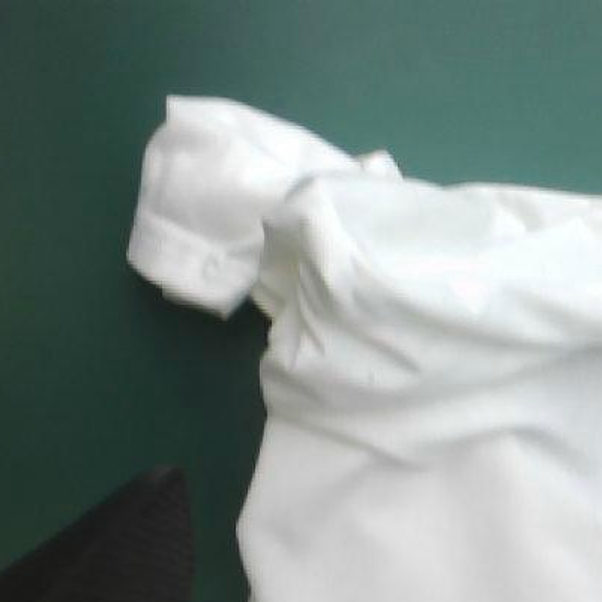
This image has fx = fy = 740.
The side of the gripper that the T-shirt at [539, 391] is on is the right.
The forward offset of the T-shirt at [539, 391] from the gripper's fingertips along the gripper's pointing direction is 18.5 cm.
